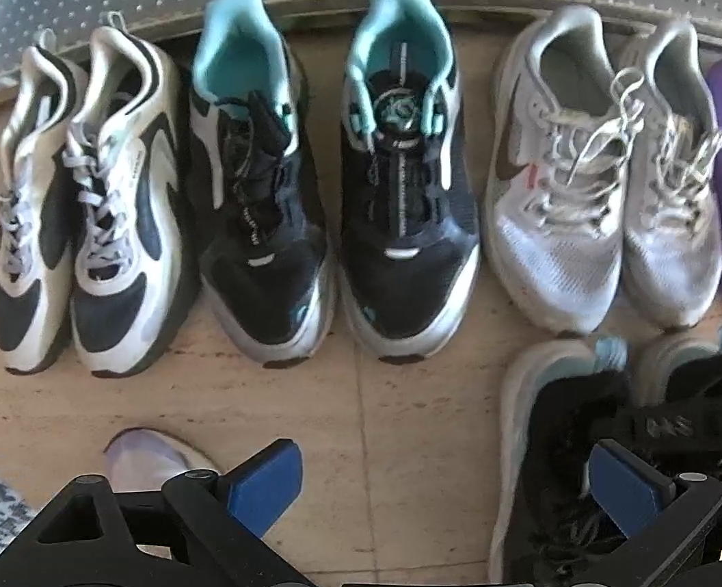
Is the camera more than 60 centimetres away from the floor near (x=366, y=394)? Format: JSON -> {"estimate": false}
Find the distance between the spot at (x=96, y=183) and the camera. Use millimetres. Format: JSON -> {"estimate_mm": 314}
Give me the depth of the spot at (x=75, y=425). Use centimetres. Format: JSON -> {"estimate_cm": 37.0}
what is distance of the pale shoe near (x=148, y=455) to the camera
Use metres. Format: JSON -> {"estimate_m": 0.335}
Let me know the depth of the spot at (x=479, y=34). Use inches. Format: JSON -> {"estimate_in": 15.1}
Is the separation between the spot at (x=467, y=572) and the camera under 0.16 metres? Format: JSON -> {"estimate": false}
